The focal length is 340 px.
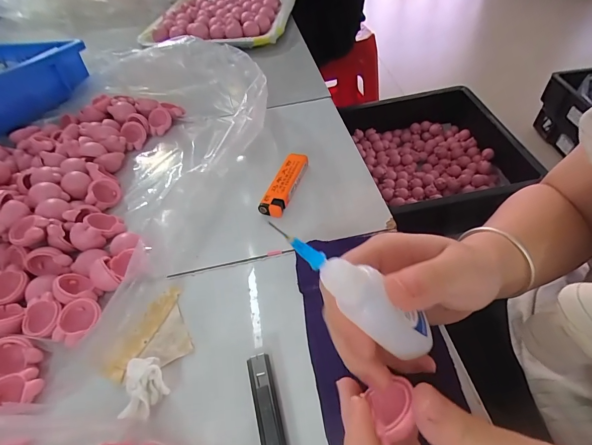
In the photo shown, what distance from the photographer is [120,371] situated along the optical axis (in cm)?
23.8

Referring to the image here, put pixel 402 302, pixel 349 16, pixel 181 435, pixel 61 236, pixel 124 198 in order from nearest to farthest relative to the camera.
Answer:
pixel 402 302 < pixel 181 435 < pixel 61 236 < pixel 124 198 < pixel 349 16

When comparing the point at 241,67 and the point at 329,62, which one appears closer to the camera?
the point at 241,67

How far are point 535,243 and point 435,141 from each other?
76.8cm

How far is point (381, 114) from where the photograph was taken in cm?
96.0

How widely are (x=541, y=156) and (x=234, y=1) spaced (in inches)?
54.20

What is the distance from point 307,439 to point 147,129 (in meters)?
0.381

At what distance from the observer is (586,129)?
0.259m

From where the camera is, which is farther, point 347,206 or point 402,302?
point 347,206

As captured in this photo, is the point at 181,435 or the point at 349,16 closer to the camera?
the point at 181,435

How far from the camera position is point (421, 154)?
925 millimetres

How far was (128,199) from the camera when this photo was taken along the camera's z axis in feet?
1.173

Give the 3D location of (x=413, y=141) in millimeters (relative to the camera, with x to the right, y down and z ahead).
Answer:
(338, -233, 973)

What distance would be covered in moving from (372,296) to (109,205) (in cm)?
30.0

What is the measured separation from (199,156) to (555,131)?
5.188 ft

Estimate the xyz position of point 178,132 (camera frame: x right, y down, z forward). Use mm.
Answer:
(-147, -113, 425)

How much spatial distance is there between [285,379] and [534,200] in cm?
28.0

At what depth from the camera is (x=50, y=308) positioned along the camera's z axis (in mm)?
257

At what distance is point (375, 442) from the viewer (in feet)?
0.441

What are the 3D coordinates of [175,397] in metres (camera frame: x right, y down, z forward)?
(-0.079, 0.114, 0.221)

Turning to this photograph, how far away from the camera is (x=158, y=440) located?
205mm

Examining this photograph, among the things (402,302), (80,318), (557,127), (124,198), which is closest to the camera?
(402,302)

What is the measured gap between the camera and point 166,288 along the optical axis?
274 millimetres
